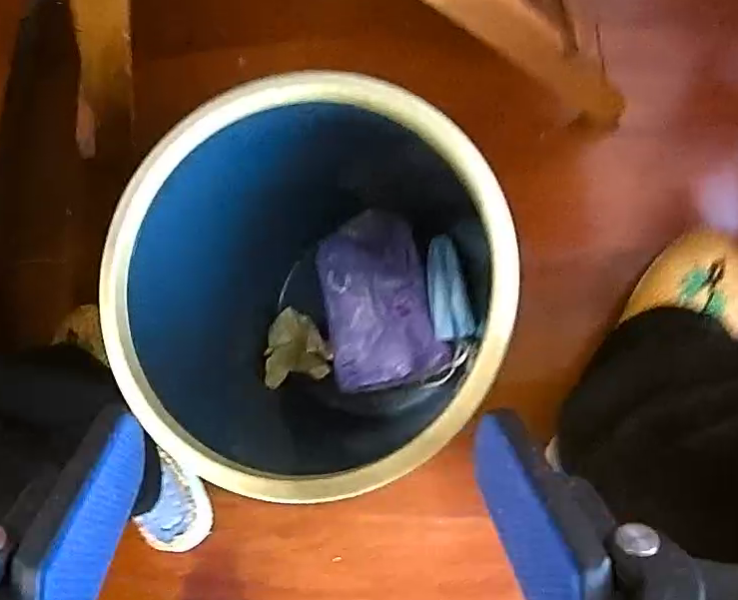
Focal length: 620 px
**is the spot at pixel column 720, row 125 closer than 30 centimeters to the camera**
No

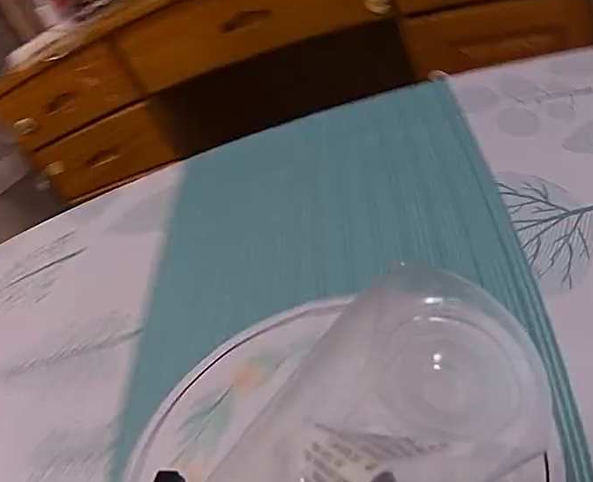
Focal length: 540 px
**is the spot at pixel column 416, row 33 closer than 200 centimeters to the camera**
Yes

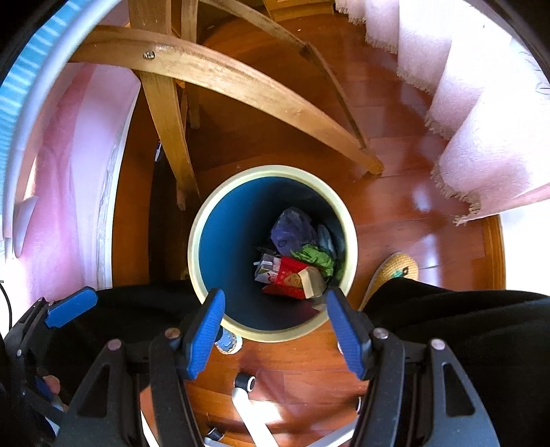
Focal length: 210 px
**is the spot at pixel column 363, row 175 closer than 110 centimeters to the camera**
Yes

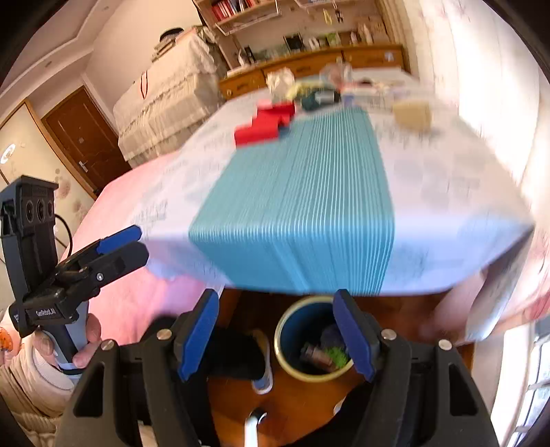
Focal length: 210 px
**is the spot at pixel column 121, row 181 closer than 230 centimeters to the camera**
Yes

